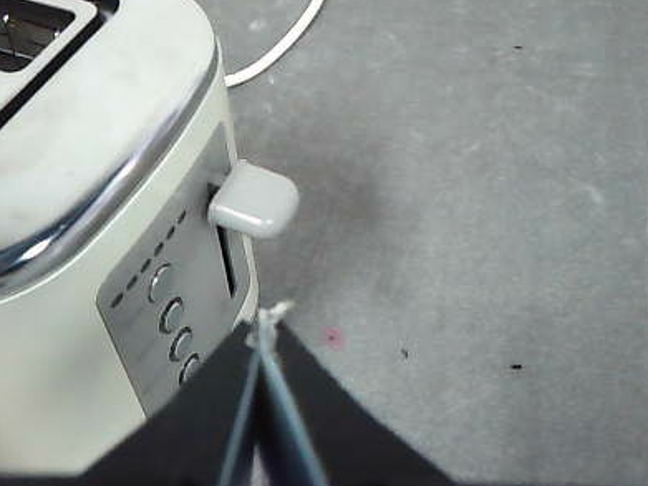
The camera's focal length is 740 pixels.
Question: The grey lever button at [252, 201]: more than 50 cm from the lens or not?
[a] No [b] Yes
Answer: a

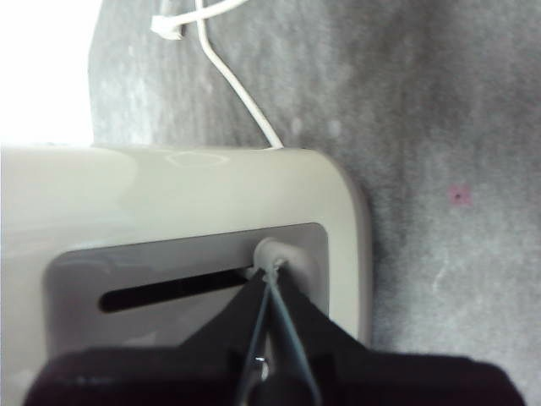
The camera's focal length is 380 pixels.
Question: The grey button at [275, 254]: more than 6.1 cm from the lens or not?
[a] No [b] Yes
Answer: b

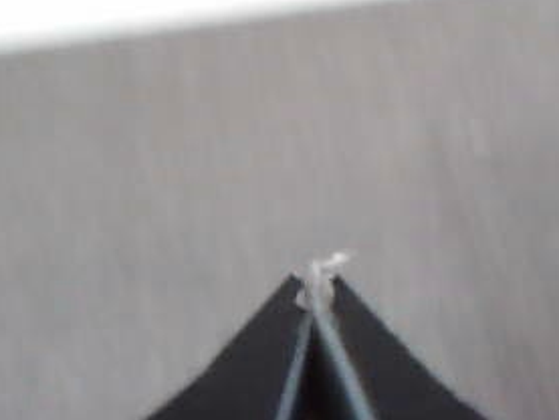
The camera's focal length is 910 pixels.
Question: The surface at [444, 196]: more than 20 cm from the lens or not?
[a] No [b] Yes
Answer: b

